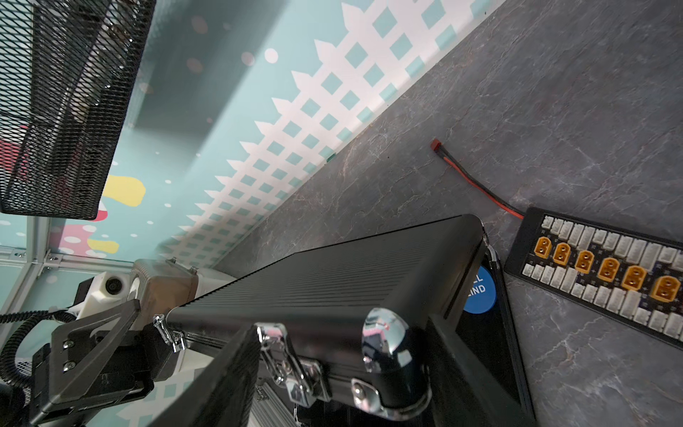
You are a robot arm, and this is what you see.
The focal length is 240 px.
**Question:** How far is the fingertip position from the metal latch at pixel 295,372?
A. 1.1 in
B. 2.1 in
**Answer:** A

